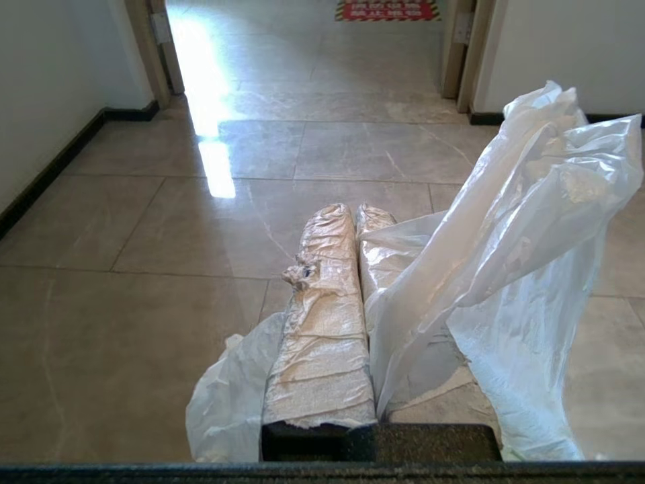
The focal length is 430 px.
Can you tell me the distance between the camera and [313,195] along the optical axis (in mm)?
1269

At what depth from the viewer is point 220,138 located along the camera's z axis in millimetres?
1531

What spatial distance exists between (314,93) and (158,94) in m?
0.61

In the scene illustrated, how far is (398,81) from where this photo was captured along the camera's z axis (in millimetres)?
1827

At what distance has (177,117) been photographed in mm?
1656

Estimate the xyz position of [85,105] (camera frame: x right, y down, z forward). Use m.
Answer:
(-0.839, -0.483, 1.514)

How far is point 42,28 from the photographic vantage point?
1.29 metres

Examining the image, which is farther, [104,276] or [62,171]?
[62,171]

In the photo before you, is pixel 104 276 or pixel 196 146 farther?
pixel 196 146

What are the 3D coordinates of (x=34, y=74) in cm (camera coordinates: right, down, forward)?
(-85.9, -49.8, 127.1)

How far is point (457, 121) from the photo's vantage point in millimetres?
1566

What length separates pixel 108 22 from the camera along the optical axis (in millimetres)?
1410

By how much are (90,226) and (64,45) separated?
652 millimetres

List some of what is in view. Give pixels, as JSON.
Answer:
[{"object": "trash bag", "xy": [509, 269]}]

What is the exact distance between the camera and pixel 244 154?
56.81 inches

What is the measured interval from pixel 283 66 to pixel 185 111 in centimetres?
54.9

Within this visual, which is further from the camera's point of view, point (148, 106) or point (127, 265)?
point (148, 106)

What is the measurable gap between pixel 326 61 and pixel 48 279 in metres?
1.51
